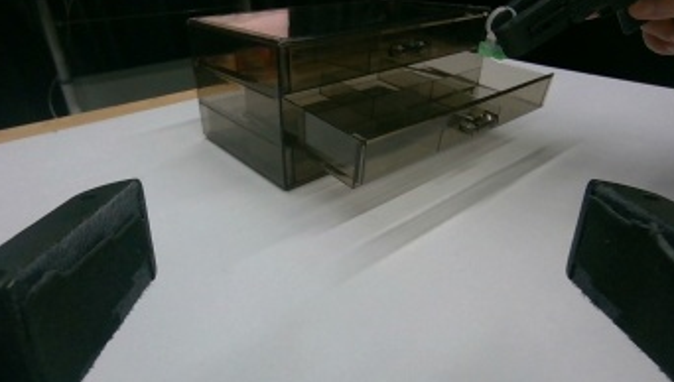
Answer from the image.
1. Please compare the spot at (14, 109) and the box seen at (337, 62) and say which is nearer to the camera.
the box seen at (337, 62)
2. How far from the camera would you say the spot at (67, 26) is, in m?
1.468 m
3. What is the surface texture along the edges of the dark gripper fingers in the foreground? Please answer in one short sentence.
The edges of the gripper fingers appear rough and frayed.
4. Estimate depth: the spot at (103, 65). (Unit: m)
1.580 m
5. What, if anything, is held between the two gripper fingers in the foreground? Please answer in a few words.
Nothing; the gripper is empty.
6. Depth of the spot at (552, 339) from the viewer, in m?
0.196 m
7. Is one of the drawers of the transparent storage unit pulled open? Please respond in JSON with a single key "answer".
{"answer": "yes"}
